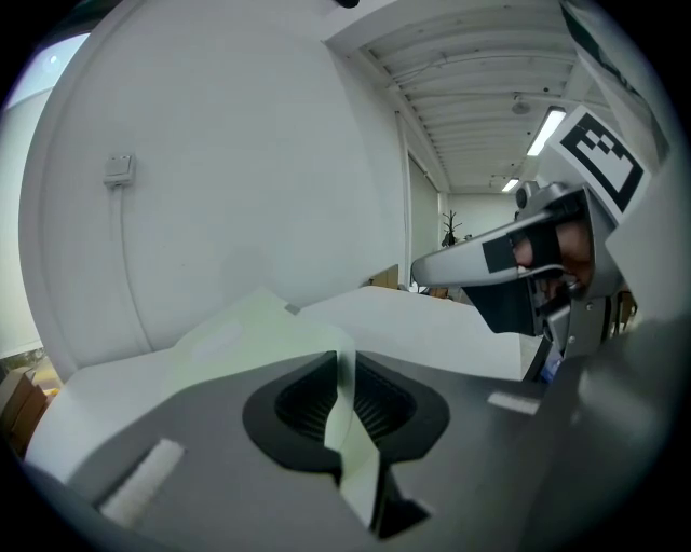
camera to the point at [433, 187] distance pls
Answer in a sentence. That's 3561 millimetres.
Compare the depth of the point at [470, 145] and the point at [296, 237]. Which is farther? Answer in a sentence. The point at [470, 145] sits farther back.
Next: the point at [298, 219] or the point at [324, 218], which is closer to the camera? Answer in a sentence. The point at [298, 219] is in front.
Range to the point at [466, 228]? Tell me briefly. 3855 millimetres, roughly.
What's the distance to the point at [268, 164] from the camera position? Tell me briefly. Around 497 millimetres.
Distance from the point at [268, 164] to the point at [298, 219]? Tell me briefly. Roughly 240 millimetres in a straight line.
